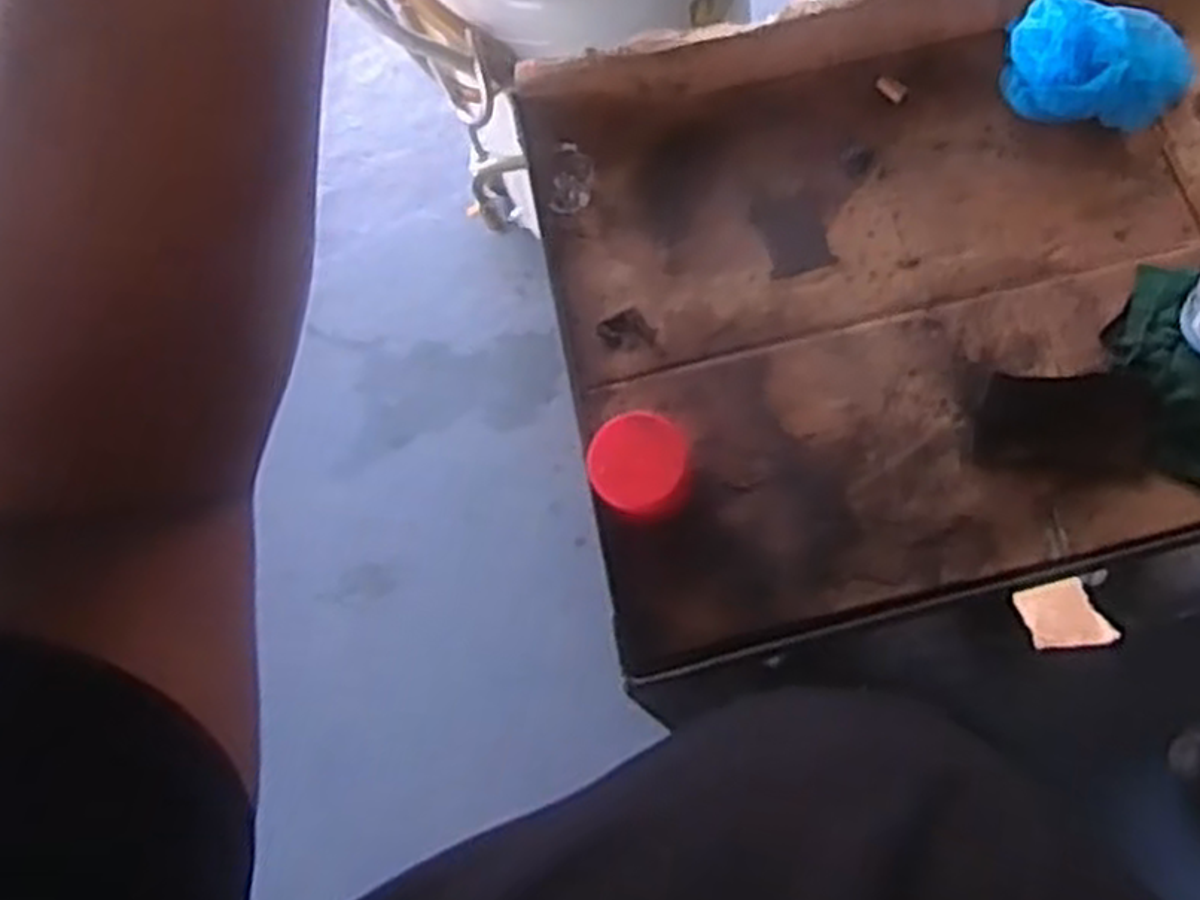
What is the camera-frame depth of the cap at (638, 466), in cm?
74.1
